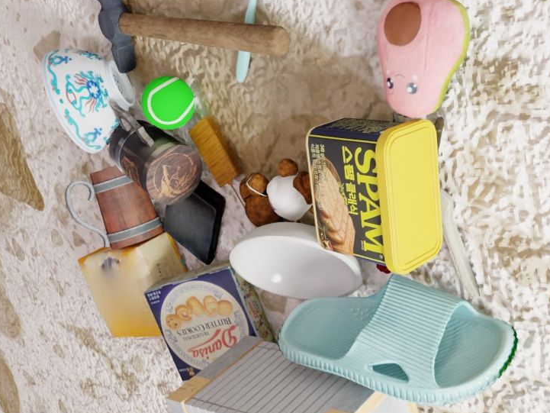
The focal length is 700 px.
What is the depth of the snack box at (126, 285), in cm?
107.6
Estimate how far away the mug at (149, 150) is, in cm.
89.2
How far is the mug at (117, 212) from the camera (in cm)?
100.1
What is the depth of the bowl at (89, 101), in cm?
92.9
